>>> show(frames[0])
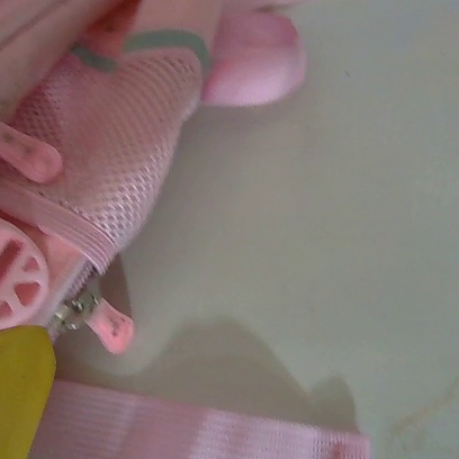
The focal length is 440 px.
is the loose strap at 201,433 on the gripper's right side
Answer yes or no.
no

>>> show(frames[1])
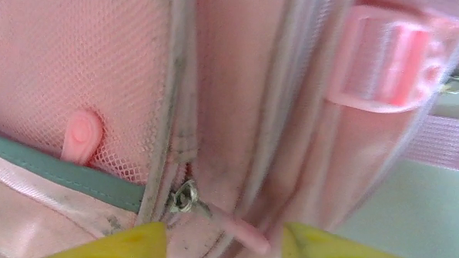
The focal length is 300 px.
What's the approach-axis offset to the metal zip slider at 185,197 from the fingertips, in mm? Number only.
13

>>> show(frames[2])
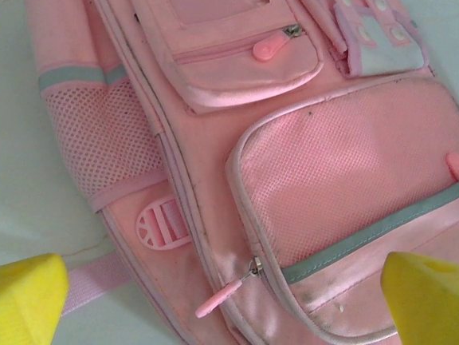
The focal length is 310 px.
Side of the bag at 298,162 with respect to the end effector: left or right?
right

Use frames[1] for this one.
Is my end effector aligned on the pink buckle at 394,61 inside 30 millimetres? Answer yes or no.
no

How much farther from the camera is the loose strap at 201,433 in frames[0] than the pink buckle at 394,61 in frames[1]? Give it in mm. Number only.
52

